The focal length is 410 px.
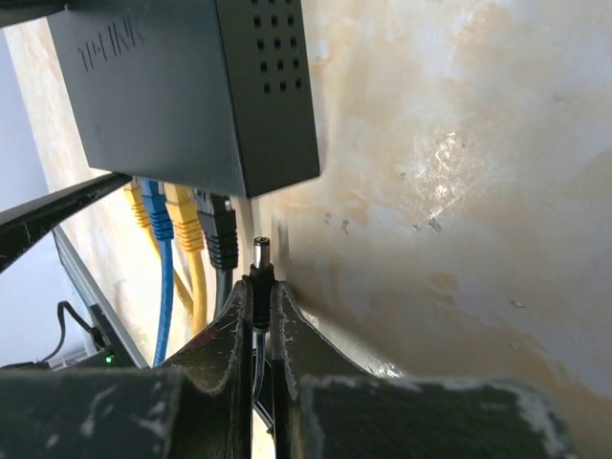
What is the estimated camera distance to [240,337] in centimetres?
9.4

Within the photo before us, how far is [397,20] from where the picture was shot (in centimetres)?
8.5

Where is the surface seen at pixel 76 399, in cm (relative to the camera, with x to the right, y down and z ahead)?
(-1.8, 1.4, 3.1)

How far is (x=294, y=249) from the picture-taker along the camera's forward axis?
0.138 meters

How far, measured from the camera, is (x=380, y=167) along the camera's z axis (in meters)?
0.100

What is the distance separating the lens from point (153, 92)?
0.125 metres

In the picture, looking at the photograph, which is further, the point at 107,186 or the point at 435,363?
the point at 107,186

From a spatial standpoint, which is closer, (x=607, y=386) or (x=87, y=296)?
(x=607, y=386)

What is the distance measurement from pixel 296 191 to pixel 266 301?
1.36 inches

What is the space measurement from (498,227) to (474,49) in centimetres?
3.3

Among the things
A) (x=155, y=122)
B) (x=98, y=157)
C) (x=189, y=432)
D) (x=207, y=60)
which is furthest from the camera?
(x=98, y=157)

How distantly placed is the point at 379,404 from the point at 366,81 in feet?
0.257

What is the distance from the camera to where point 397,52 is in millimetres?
87

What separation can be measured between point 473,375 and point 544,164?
5.1 centimetres

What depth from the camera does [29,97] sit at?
44.5 cm

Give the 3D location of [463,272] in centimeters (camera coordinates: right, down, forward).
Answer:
(3.4, 0.9, 9.2)

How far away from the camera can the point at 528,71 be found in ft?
0.231

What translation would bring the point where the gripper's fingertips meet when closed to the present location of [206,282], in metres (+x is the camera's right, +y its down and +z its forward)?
(-0.030, 0.002, 0.034)

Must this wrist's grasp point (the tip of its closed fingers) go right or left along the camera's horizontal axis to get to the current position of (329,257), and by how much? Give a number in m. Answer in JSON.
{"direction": "right", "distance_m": 0.022}

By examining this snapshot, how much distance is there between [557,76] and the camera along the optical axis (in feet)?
0.222

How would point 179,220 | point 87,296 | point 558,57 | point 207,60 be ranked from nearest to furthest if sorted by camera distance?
point 558,57 < point 207,60 < point 179,220 < point 87,296

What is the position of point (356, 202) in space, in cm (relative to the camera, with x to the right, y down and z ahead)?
(1.3, -0.7, 10.9)

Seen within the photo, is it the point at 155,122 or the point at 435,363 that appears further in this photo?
the point at 155,122

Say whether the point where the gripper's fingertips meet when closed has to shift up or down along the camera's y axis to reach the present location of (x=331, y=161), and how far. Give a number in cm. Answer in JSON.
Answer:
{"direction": "up", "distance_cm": 4.0}

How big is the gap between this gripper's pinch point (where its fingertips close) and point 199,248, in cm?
3.9

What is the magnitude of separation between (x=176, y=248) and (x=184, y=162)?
99 mm

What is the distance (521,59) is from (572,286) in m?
0.040
